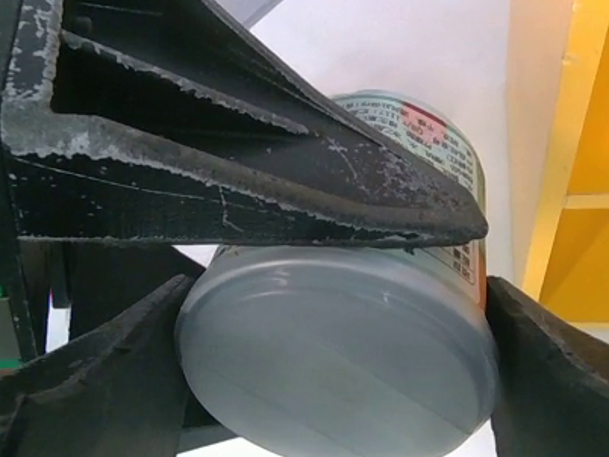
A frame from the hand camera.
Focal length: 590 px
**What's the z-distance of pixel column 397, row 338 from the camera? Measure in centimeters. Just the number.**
10.9

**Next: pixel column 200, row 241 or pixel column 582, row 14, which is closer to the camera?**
pixel column 200, row 241

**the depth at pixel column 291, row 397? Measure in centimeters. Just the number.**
12.4

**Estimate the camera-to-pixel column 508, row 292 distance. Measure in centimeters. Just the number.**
12.6

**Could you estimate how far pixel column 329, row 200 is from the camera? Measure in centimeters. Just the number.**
10.3

